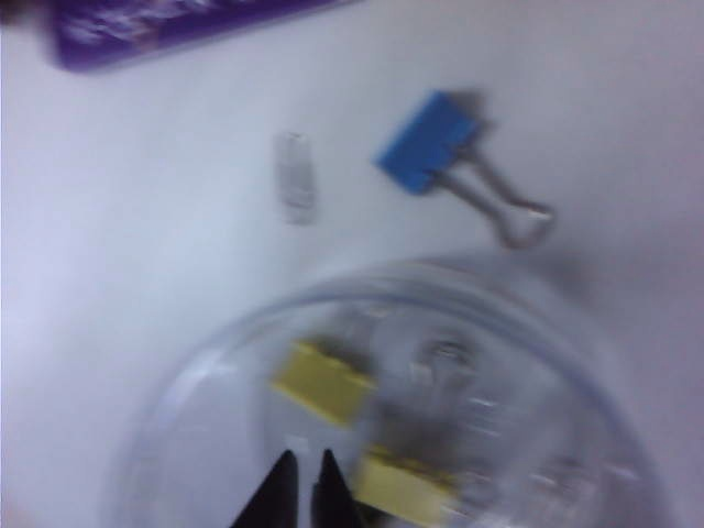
The range from the camera to the box @ (385, 397) is 15.1 centimeters.
In camera coordinates, the spot at (642, 338) has a depth of 13.5 centimeters.
Relative to the camera, the spot at (251, 56) sits at a depth of 15.5 centimeters.
